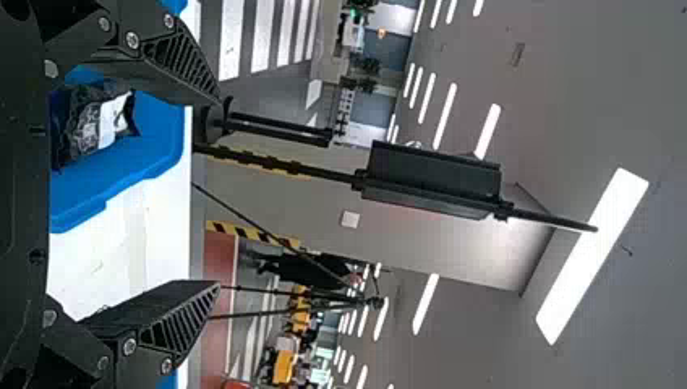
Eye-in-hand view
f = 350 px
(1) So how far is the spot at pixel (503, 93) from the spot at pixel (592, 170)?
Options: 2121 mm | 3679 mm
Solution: 2121 mm
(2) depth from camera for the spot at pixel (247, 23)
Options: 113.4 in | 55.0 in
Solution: 113.4 in
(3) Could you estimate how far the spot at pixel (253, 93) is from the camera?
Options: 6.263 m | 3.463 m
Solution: 3.463 m
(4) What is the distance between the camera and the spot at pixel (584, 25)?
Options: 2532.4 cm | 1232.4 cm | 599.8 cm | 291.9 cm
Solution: 291.9 cm
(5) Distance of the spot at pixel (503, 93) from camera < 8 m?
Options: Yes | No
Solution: Yes
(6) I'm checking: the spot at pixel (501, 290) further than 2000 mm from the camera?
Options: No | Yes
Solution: Yes
